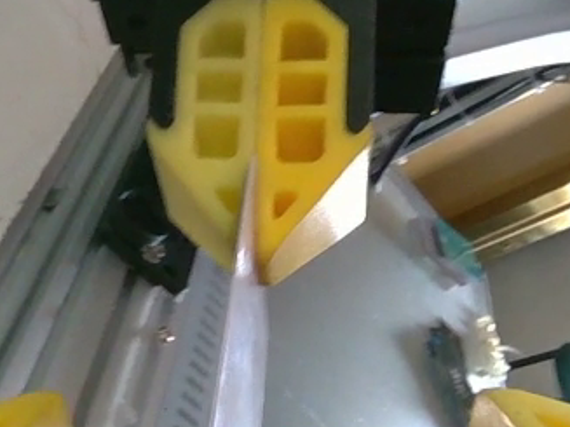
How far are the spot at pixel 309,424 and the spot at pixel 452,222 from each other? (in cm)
Close to 70.7 cm.
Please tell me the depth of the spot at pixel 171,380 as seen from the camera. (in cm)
Looks like 40.0 cm.
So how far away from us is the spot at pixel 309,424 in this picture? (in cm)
I'd estimate 49.8 cm.
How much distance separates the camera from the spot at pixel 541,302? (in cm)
239.5 cm or so.
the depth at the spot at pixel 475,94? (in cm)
It's 71.3 cm away.
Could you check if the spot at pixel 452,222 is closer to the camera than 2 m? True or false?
true
